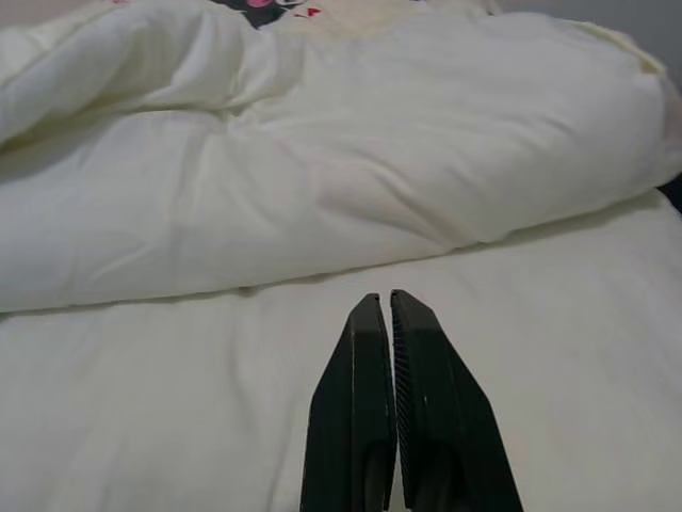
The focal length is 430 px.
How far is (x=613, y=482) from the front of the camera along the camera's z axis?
151 millimetres

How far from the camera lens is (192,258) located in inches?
8.13

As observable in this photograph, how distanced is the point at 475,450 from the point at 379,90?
11.28 inches

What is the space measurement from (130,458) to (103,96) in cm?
19.1

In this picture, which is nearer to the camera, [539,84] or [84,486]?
[84,486]

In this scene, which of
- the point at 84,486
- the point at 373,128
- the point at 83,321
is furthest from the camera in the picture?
the point at 373,128

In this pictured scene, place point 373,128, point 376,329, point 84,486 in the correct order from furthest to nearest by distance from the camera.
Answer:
1. point 373,128
2. point 84,486
3. point 376,329

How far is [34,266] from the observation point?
0.628 ft

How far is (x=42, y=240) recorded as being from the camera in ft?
0.632

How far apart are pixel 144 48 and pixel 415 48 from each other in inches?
7.99

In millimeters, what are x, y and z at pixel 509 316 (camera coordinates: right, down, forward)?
(81, 31, 203)

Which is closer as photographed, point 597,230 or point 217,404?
point 217,404

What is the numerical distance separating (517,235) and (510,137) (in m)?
0.057

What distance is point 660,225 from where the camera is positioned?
0.260 metres

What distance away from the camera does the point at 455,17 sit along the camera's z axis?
372mm

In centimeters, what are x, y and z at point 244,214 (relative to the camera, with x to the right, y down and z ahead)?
(-4.6, -1.7, 21.5)

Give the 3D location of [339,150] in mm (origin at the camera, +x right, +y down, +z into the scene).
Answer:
(1, -57, 247)

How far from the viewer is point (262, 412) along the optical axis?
16.3cm

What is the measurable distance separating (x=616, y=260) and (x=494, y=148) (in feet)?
0.293

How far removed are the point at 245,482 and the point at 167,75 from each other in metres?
0.237

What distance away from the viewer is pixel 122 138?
236 mm

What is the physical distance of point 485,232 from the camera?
0.241 meters
